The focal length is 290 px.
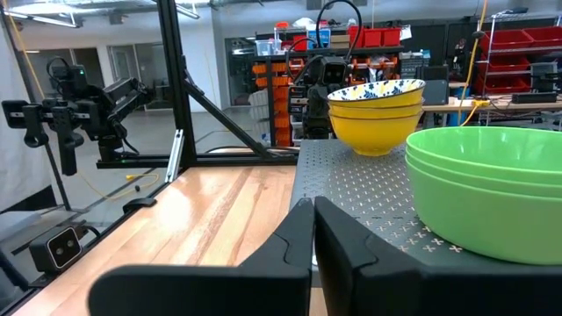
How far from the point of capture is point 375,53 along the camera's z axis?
231.7 centimetres

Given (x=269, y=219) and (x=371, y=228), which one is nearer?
(x=371, y=228)

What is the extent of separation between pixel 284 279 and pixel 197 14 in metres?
5.418

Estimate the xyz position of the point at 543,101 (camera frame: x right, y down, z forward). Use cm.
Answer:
(206.0, -45.7, 221.6)

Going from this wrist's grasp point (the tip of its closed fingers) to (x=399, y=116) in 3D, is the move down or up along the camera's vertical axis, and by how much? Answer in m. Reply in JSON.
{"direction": "up", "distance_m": 0.072}

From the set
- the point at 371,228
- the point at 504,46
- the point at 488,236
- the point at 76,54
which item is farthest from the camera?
the point at 76,54

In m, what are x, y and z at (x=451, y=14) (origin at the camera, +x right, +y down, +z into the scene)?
(2.555, -2.186, 4.241)

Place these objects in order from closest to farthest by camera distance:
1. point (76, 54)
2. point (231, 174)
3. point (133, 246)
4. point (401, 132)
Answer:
point (401, 132) → point (133, 246) → point (231, 174) → point (76, 54)

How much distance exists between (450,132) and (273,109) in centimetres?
278.9

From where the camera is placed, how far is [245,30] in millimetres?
4731

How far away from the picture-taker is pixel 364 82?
2.418 m

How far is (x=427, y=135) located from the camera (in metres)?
0.230

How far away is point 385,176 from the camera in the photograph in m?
0.315

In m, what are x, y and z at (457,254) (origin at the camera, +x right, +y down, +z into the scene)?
(0.108, 0.059, 0.175)

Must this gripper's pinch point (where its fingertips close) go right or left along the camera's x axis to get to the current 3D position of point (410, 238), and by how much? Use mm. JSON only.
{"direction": "right", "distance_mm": 79}

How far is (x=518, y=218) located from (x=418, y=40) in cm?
481.7

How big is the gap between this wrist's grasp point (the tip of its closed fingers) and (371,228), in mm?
122

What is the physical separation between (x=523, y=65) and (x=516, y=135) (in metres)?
4.870

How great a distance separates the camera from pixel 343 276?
0.066m

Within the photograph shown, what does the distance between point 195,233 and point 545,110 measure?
2891mm

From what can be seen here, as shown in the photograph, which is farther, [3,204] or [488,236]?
[3,204]

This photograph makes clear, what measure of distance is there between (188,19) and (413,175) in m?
5.336

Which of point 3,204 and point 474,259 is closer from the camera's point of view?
point 474,259

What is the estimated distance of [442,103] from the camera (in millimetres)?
2320

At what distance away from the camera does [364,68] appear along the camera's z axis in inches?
93.23

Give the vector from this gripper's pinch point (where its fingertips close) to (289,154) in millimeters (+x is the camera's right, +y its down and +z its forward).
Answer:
(9, -31, 694)

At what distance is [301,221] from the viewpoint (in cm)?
8.1
